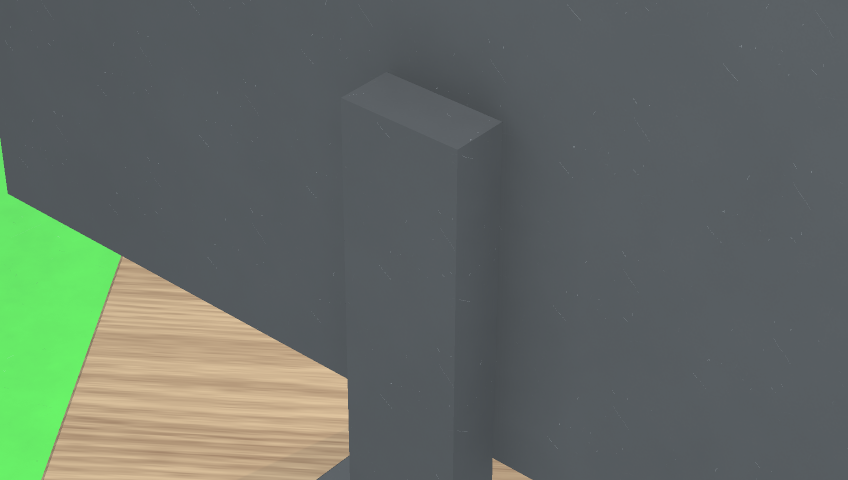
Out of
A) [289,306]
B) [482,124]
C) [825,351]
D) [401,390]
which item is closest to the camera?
[825,351]

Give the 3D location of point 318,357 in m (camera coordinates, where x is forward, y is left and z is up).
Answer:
(0.862, 0.045, -0.050)

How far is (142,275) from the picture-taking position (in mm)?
1128

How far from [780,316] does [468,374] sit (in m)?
0.141

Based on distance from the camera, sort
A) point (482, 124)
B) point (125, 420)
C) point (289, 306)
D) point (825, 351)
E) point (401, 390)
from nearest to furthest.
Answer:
point (825, 351) → point (482, 124) → point (401, 390) → point (289, 306) → point (125, 420)

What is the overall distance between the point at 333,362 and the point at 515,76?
0.196 metres

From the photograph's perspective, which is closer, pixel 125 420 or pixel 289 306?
pixel 289 306

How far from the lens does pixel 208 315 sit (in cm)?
109.7

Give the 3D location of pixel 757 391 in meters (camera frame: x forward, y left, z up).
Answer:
(0.699, -0.115, -0.052)

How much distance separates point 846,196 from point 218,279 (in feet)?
1.103

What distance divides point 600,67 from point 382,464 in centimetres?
21.6

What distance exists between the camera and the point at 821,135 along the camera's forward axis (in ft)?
2.075

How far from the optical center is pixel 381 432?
810mm

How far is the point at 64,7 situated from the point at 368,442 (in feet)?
0.760

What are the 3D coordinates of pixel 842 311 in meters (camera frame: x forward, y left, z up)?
(0.658, -0.136, -0.023)

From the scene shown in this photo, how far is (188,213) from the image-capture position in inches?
34.64

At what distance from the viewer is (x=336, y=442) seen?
1010 mm

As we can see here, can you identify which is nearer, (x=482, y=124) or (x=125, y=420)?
(x=482, y=124)

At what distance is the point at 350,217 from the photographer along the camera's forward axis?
2.503 feet

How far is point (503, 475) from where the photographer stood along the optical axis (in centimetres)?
98.9

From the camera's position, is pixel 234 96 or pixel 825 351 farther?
pixel 234 96

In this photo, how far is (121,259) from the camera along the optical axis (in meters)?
1.142

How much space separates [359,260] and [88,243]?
150.9cm
